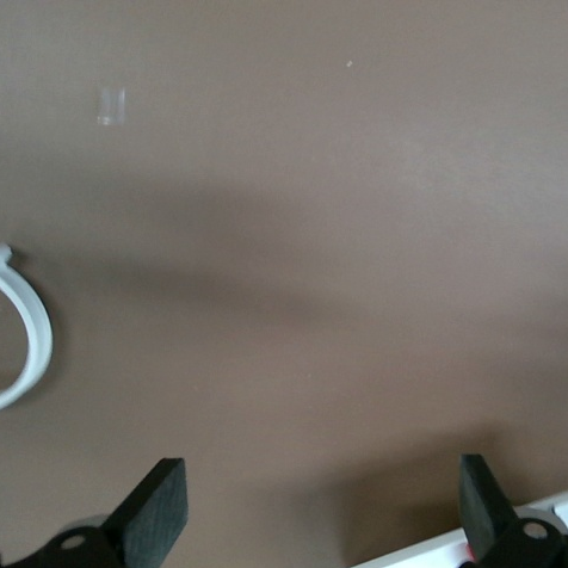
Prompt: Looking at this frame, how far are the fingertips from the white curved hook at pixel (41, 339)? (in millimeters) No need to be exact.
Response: About 397 millimetres

